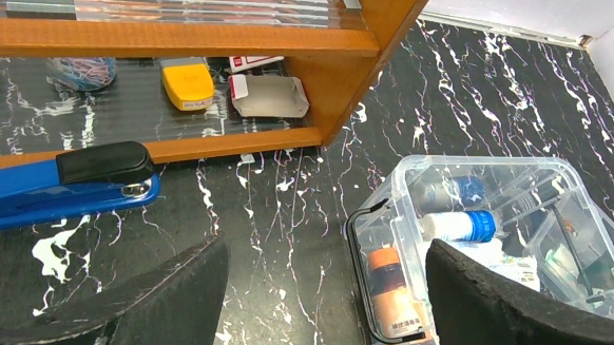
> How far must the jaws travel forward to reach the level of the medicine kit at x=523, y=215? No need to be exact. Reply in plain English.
20 centimeters from the fingertips.
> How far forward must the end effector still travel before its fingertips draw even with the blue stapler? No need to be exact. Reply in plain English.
13 centimeters forward.
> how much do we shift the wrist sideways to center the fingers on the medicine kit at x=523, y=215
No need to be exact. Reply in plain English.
Roughly 21 centimeters right.
